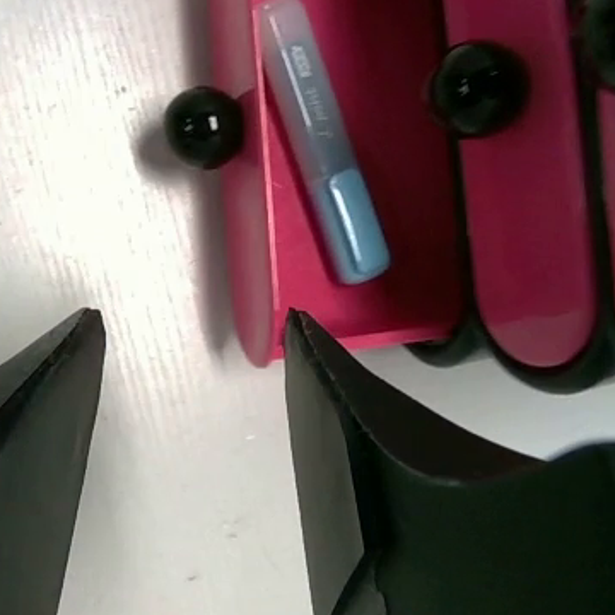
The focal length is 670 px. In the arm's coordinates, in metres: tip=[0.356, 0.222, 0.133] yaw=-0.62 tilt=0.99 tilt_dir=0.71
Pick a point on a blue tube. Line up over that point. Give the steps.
Blue tube: pixel (325, 146)
Where the gripper would land: (102, 312)
Error right in the image ≈ 0.082 m
Error up in the image ≈ 0.066 m
Image right, in the arm's axes = (cos(yaw), sin(yaw)) = (cos(-0.62), sin(-0.62)) = (0.814, -0.581)
Image up, in the arm's axes = (-sin(yaw), cos(yaw)) = (0.581, 0.814)
Move = error right * image right + error up * image up = 0.082 * (0.814, -0.581) + 0.066 * (0.581, 0.814) = (0.105, 0.006) m
New position = tip + move = (0.356, 0.222) + (0.105, 0.006) = (0.461, 0.228) m
Length of the move = sqrt(0.105^2 + 0.006^2) = 0.105 m
Already lined up (within 0.02 m)? 0.105 >= 0.02, so no
